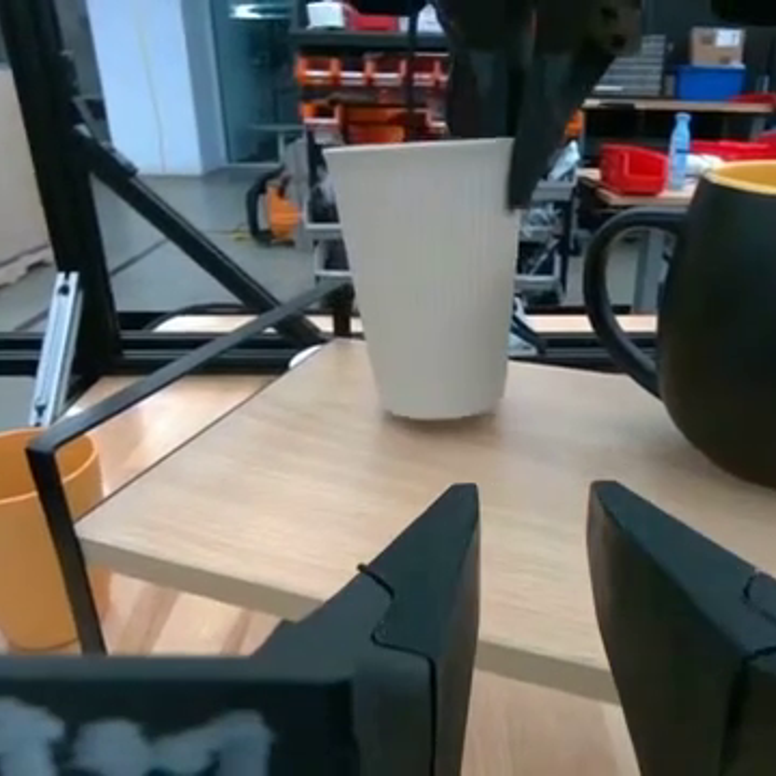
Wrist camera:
**What is the separation between the fingertips and the beige cup at x=427, y=272?
[1] 16.6 centimetres [2] 31.4 centimetres**
[1] 16.6 centimetres

